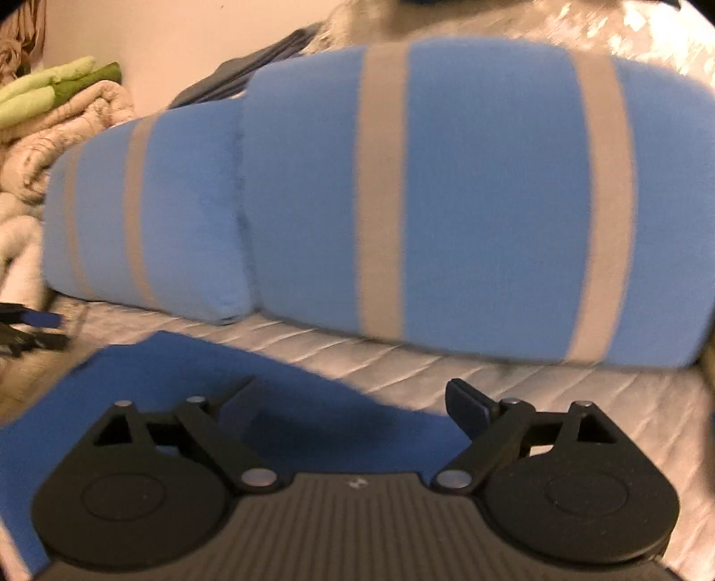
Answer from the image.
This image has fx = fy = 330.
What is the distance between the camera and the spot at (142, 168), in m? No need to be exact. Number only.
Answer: 0.36
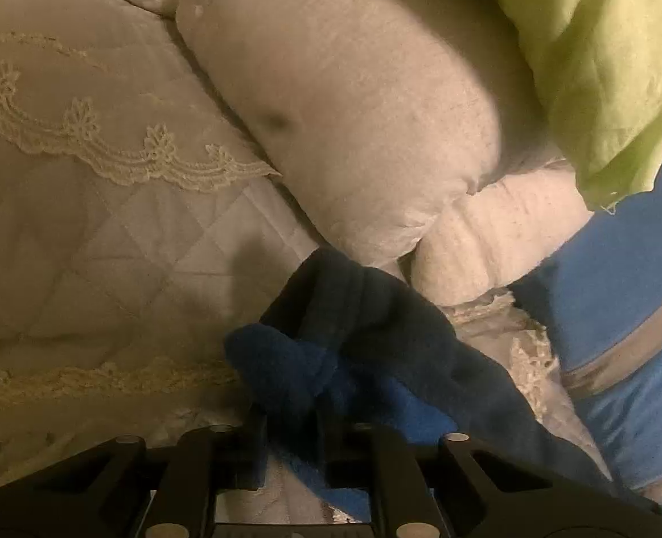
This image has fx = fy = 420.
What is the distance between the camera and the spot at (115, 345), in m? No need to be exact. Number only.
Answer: 0.17
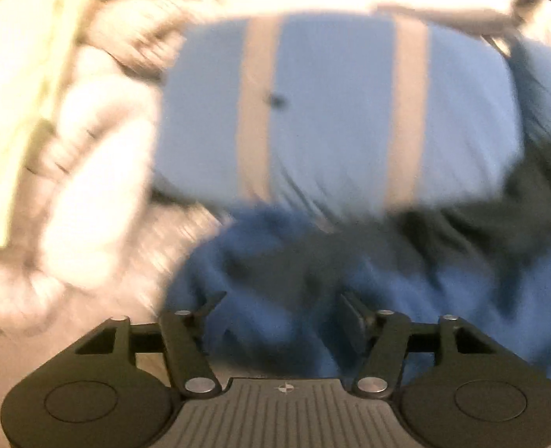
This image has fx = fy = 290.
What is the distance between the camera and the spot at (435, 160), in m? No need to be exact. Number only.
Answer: 0.32
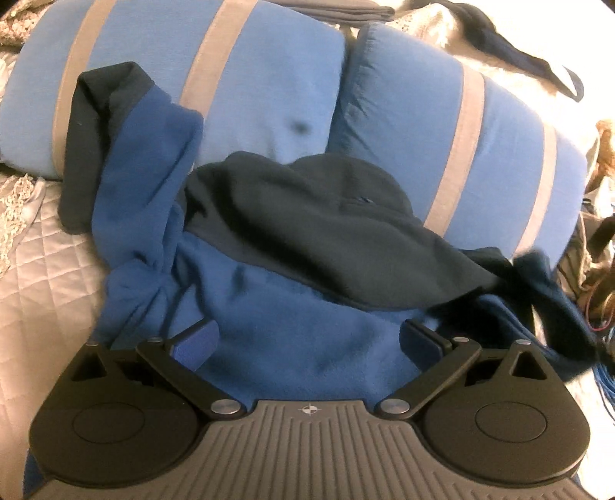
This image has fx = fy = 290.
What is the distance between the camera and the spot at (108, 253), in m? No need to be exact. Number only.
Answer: 0.21
